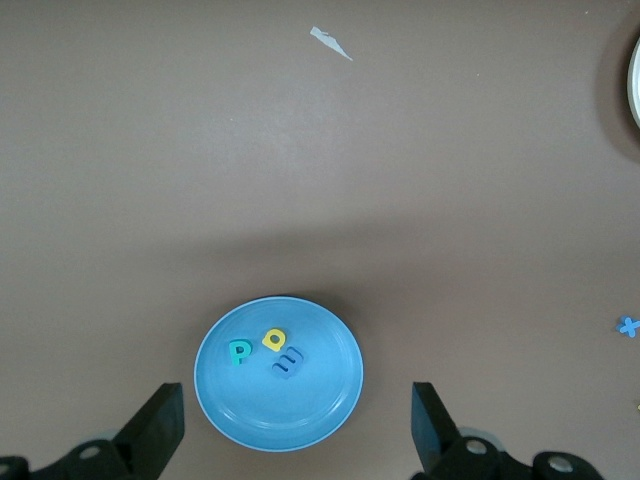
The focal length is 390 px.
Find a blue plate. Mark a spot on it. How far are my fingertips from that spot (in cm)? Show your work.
Where the fingertips would meet: pixel (298, 390), depth ≈ 16.4 cm
Blue plate: pixel (281, 400), depth ≈ 47.9 cm
Ahead = object depth - fingertip depth = 47.9 - 16.4 = 31.5 cm
Right of the fingertips ≈ -4.1 cm
Down from the fingertips ≈ 13.1 cm
Total distance = sqrt(ahead^2 + right^2 + down^2) = sqrt(31.5^2 + (-4.1)^2 + 13.1^2) = 34.4 cm
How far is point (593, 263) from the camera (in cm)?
48.7
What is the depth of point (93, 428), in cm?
47.2
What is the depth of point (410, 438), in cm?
51.0
